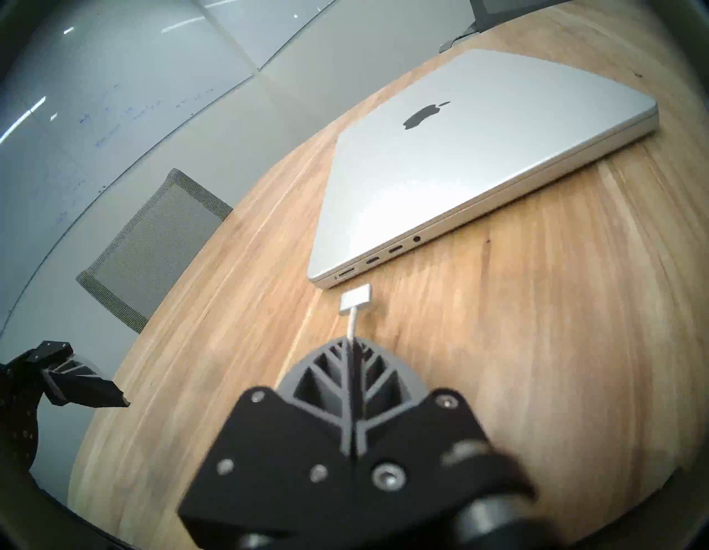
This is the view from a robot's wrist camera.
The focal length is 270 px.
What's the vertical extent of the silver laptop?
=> 2.0 cm
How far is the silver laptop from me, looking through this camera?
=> 15.7 cm
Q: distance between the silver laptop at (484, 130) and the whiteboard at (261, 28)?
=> 269.3 cm
